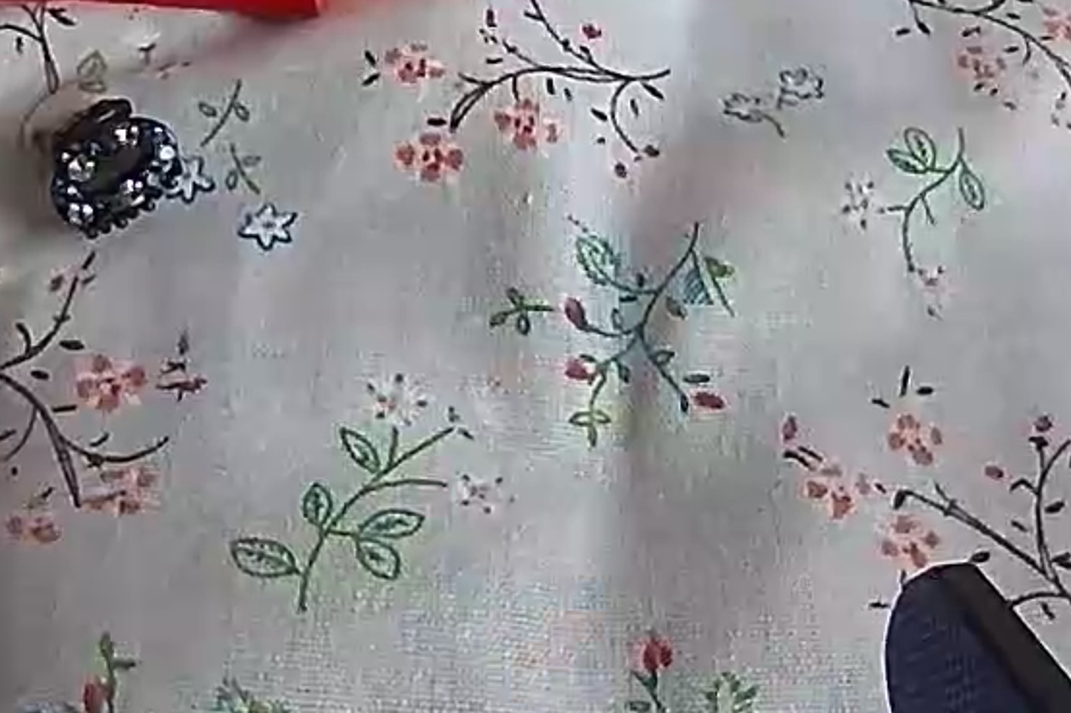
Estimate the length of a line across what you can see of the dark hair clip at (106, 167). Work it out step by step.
True size ≈ 2.4 cm
Endpoints: (52, 204), (166, 128)
Size in the image = √((166 − 52)² + (204 − 128)²) = 137 px
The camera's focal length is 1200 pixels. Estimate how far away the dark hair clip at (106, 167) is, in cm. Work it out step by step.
Distance from the camera = focal length × true size / size in the image = 1200 × 2.4 / 137 = 21.0 cm
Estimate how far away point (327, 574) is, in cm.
17.1
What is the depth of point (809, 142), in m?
0.219
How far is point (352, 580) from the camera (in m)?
0.170
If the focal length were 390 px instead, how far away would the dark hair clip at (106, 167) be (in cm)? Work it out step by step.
Distance from the camera = focal length × true size / size in the image = 390 × 2.4 / 137 = 6.8 cm
